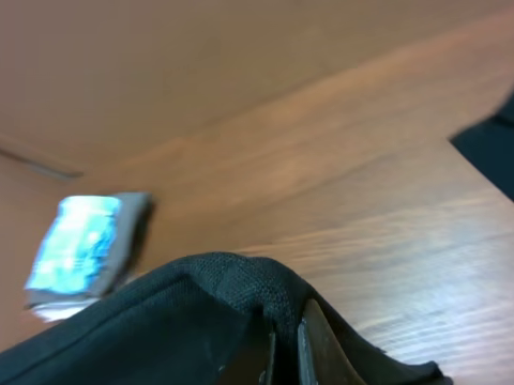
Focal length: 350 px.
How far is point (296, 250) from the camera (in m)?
0.631
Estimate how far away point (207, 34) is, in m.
0.677
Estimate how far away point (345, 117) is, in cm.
71.6
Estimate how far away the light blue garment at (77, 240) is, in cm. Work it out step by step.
True size ≈ 23.2 cm
Edge pixels: (55, 292), (97, 196)
Size in the image = √((97 - 55)² + (292 - 196)²) = 105 px
Depth = focal length × true size / size in the image = 350 × 23.2 / 105 = 77.3 cm
